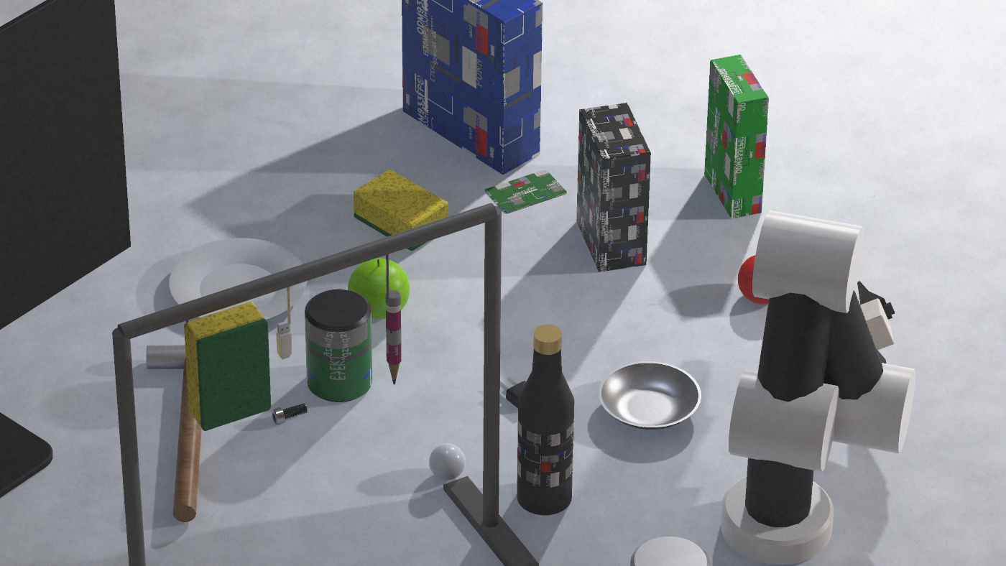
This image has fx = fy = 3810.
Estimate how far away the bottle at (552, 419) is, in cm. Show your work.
Physical size ≈ 5.9 cm
Edge pixels: (518, 419), (574, 420)
Size in pixels = √((574 - 518)² + (420 - 419)²) = 56 px
Depth = focal length · physical size / size in pixels = 3810 · 5.9 / 56 = 401.4 cm
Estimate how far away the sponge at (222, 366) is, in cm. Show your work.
Physical size ≈ 8.2 cm
Edge pixels: (186, 368), (268, 364)
Size in pixels = √((268 - 186)² + (368 - 364)²) = 82 px
Depth = focal length · physical size / size in pixels = 3810 · 8.2 / 82 = 381.0 cm
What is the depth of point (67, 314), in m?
4.396
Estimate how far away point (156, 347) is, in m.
4.309
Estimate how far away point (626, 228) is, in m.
4.434
